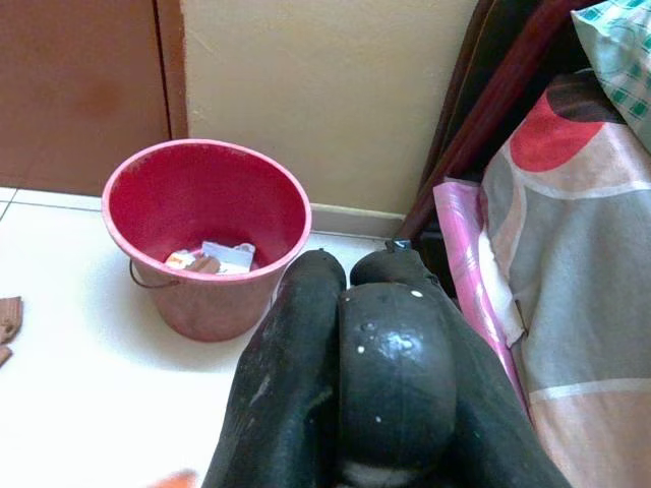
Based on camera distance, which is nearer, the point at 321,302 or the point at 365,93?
the point at 321,302

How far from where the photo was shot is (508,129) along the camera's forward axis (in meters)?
0.579

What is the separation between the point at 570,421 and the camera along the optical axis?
1.325ft

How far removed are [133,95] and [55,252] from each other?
346 millimetres

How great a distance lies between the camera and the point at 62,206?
2.754 feet

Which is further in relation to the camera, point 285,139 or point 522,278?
point 285,139

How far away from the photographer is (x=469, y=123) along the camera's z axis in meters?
0.592

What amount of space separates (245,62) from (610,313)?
58.7 cm

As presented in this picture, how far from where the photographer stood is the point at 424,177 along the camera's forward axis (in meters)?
0.784

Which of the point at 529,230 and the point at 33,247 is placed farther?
the point at 33,247

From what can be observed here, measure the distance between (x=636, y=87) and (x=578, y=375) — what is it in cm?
29.1

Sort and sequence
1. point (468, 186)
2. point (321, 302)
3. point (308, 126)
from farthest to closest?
point (308, 126)
point (468, 186)
point (321, 302)

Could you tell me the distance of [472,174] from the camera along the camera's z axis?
648 mm

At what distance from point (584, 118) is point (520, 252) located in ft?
0.545

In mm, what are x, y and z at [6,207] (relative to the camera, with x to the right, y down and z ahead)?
(-642, -58, 820)

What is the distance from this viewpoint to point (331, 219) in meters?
0.891

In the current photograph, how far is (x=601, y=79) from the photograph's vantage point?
1.446 feet

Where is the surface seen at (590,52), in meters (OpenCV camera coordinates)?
(0.286, -0.201, 0.447)

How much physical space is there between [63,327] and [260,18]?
24.01 inches

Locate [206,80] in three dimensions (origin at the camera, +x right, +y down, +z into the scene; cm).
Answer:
(-19.7, -25.6, 67.2)

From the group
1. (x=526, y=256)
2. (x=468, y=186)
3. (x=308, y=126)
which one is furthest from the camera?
(x=308, y=126)

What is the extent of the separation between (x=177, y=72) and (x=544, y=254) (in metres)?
0.599

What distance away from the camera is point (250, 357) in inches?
2.62
